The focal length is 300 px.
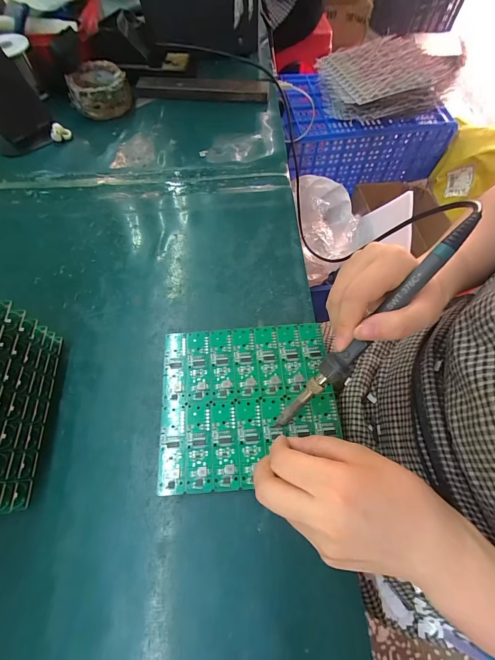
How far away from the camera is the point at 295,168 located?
101.3 cm

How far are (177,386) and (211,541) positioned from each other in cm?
12.2

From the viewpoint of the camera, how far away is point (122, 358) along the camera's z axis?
0.958 ft

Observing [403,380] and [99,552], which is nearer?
[99,552]

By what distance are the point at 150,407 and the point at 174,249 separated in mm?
183

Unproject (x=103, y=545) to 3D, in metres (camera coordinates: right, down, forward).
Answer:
(-0.109, 0.164, 0.227)

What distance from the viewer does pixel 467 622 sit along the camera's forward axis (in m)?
0.172

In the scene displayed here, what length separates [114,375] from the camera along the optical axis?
0.284 metres

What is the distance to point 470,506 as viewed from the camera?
0.835 ft

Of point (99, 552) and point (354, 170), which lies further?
point (354, 170)

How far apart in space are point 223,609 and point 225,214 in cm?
37.7

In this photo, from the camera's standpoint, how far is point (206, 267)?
33.9cm

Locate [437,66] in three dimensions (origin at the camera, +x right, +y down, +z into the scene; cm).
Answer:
(57.6, -80.0, 90.5)

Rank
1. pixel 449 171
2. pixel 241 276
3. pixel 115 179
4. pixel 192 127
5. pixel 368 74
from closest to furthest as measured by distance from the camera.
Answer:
pixel 241 276, pixel 115 179, pixel 192 127, pixel 368 74, pixel 449 171

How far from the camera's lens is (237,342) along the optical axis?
11.20 inches

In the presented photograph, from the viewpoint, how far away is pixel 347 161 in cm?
103.3

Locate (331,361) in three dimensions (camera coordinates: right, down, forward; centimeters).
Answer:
(6.3, 2.4, 22.2)

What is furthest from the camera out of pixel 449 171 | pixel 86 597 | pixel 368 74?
pixel 449 171

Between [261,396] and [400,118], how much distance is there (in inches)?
43.92

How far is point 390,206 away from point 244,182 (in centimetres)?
63.2

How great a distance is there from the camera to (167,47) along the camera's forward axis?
47.5 centimetres

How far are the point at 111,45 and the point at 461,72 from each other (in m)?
2.555

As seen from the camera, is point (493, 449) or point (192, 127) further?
point (192, 127)
